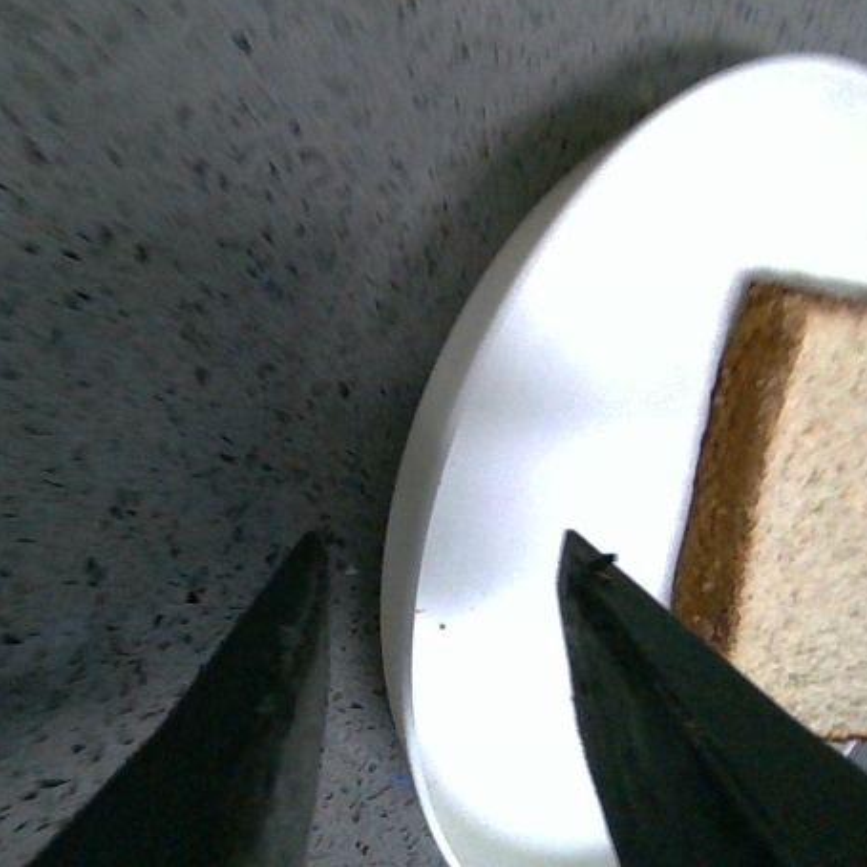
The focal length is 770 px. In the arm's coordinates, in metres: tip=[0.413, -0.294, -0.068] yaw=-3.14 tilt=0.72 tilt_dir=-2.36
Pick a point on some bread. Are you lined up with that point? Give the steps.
Bread: pixel (825, 566)
Where the gripper would land if lowered vertically: (331, 524)
Error right in the picture ≈ 0.112 m
Error up in the picture ≈ -0.014 m
Picture right, in the arm's axes = (cos(yaw), sin(yaw)) = (cos(-3.14), sin(-3.14)) = (-1.000, -0.002)
Picture up, in the arm's axes = (-sin(yaw), cos(yaw)) = (0.002, -1.000)
Move = error right · picture right + error up · picture up = 0.112 · (-1.000, -0.002) + (-0.014) · (0.002, -1.000) = (-0.112, 0.014) m
New position = tip + move = (0.413, -0.294) + (-0.112, 0.014) = (0.301, -0.280) m
Distance to move = √((-0.112)² + 0.014²) = 0.113 m
Lined up (within 0.02 m)? 0.113 ≥ 0.02, so no
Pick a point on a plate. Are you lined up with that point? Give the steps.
Plate: pixel (795, 165)
Where the gripper would land if lowered vertically: (331, 524)
Error right in the picture ≈ 0.105 m
Error up in the picture ≈ 0.073 m
Picture right, in the arm's axes = (cos(yaw), sin(yaw)) = (cos(-3.14), sin(-3.14)) = (-1.000, -0.002)
Picture up, in the arm's axes = (-sin(yaw), cos(yaw)) = (0.002, -1.000)
Move = error right · picture right + error up · picture up = 0.105 · (-1.000, -0.002) + 0.073 · (0.002, -1.000) = (-0.105, -0.073) m
New position = tip + move = (0.413, -0.294) + (-0.105, -0.073) = (0.308, -0.367) m
Distance to move = √((-0.105)² + (-0.073)²) = 0.128 m
Lined up (within 0.02 m)? 0.128 ≥ 0.02, so no
